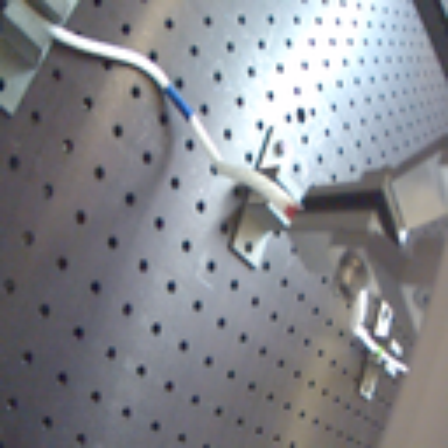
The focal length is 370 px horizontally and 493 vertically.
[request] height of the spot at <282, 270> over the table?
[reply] Approx. 0cm
